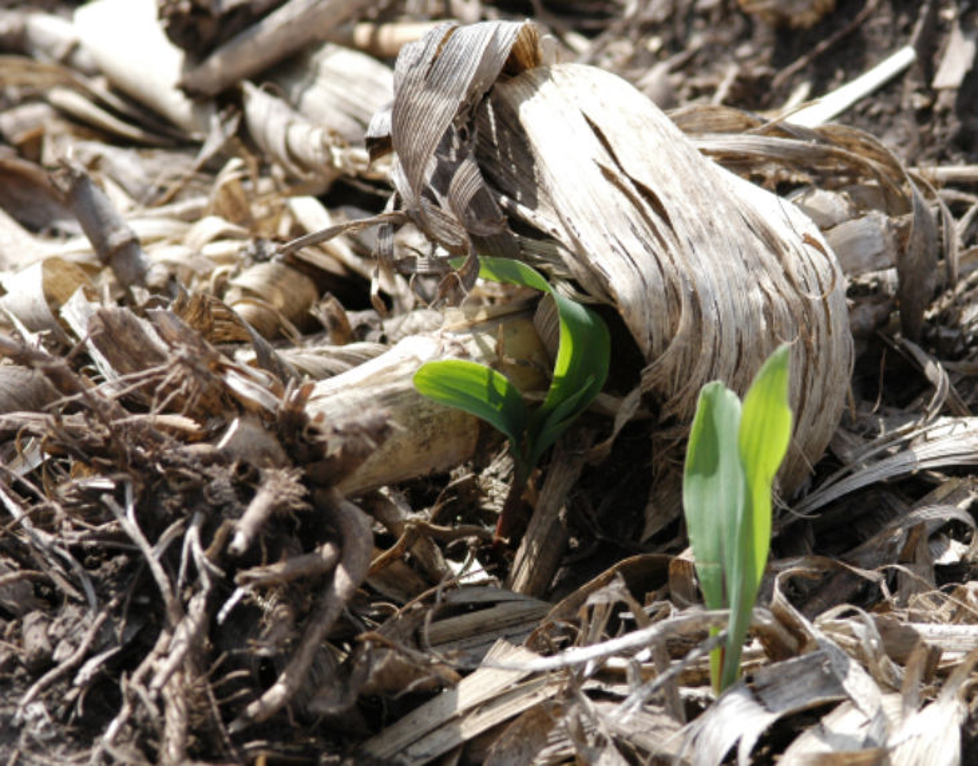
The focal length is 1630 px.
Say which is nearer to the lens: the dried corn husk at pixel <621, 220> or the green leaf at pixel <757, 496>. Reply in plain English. That's the green leaf.
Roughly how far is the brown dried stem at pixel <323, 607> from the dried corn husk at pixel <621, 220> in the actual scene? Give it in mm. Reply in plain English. Around 115 millimetres, point to point.
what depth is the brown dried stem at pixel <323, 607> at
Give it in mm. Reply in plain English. I'd estimate 340 millimetres.
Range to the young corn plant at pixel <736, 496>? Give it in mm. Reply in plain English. Approximately 331 millimetres.
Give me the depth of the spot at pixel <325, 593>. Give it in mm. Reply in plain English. Looks like 342 millimetres.
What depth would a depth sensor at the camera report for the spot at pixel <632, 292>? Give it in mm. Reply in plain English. 367 millimetres or so.
